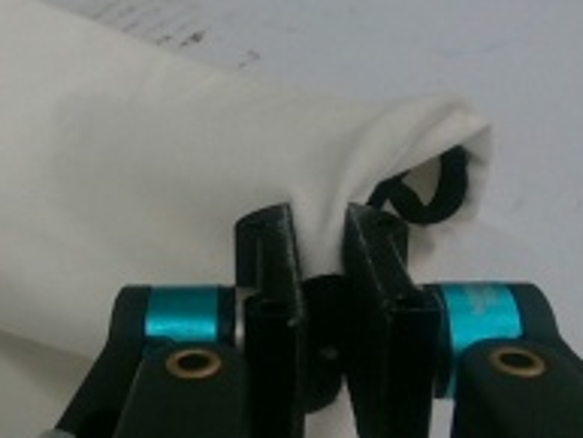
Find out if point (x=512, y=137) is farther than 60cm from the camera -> No
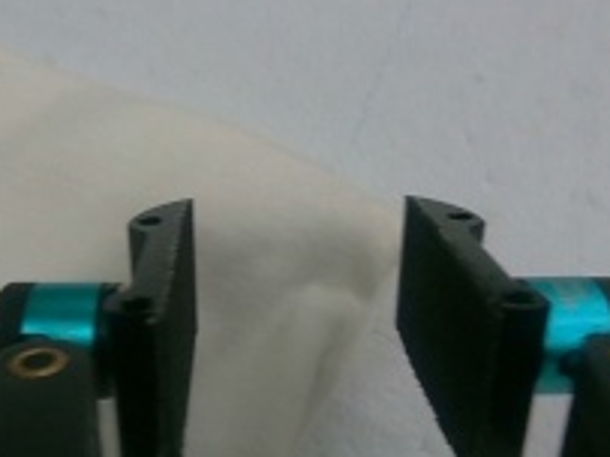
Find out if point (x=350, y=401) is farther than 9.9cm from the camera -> Yes
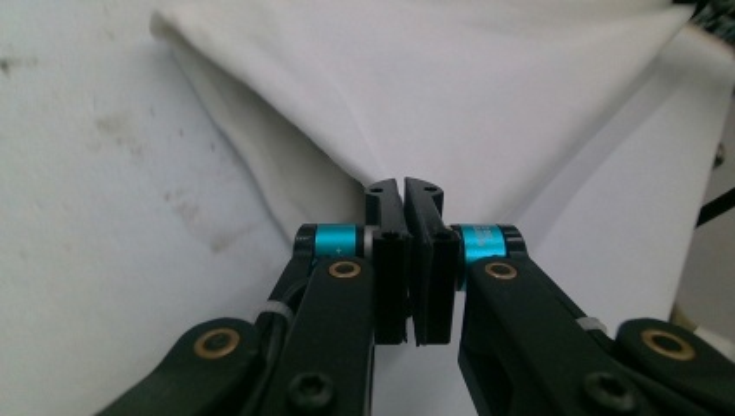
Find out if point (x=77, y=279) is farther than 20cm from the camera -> No
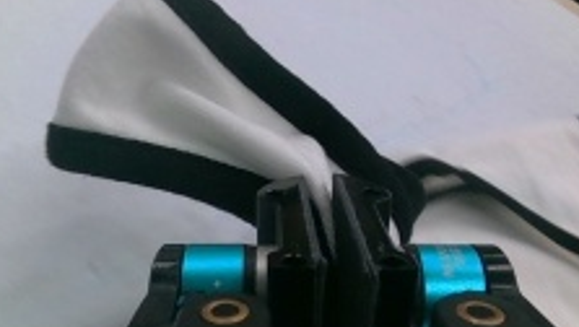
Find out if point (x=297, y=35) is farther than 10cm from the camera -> Yes
